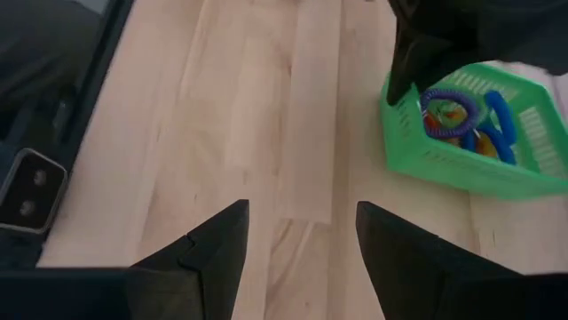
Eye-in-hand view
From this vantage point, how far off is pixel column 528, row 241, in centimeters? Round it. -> That's 27 cm.
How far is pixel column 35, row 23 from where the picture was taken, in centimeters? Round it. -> Its depth is about 23 cm.
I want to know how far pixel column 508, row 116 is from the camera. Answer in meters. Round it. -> Roughly 0.26 m.
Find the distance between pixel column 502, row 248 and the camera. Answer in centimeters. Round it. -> Roughly 26 cm.
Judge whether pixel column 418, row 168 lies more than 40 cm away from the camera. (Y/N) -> N.
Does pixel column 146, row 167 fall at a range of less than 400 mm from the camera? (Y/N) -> Y.
